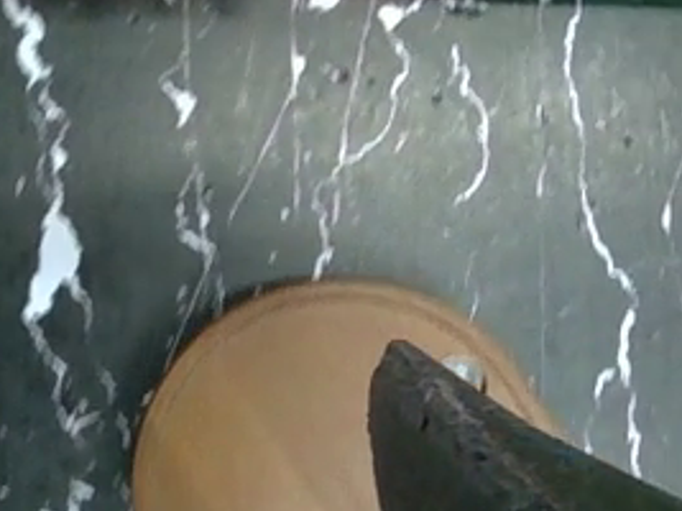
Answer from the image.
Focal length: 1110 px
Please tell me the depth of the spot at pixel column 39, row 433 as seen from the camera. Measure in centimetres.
28.2 cm.

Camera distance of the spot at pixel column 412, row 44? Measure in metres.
0.288 m.

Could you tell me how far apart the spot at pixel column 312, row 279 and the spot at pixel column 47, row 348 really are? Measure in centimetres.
7.1 cm.

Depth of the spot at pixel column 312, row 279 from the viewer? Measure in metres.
0.288 m.

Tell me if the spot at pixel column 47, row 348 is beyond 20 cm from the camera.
Yes.

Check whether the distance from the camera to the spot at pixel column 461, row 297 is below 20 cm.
No.

